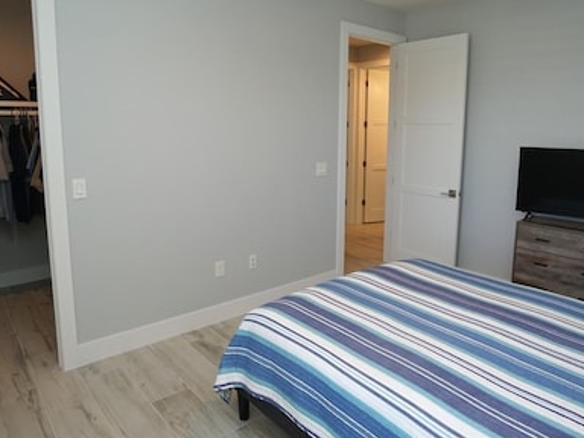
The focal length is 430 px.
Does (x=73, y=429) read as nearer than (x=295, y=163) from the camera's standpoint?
Yes

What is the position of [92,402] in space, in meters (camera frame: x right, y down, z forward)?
(-1.06, 0.97, 2.49)

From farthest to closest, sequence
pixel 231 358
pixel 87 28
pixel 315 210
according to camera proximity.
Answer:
pixel 315 210, pixel 87 28, pixel 231 358

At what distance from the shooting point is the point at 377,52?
585 cm

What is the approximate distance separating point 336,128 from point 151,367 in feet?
7.80

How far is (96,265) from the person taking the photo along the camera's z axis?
2.81 m

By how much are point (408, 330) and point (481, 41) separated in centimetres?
302

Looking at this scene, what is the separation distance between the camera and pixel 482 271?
396 centimetres

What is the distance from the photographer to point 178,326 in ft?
10.6

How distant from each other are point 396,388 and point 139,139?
217 centimetres

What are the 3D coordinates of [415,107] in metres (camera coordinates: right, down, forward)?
(1.21, -1.09, 4.08)

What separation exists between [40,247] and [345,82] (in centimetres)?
324

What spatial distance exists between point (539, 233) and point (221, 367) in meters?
2.52

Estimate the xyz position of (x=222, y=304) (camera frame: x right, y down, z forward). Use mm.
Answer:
(-517, 648, 3429)

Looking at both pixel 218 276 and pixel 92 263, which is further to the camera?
pixel 218 276

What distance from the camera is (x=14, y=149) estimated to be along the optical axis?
3.72 m

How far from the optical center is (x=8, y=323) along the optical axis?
342cm

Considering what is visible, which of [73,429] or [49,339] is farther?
[49,339]

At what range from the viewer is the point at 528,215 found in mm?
3454

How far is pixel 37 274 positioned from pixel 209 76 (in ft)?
8.76

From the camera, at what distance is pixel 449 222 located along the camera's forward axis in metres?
3.96

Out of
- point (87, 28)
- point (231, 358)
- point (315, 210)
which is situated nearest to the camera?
point (231, 358)

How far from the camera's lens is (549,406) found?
1345 mm
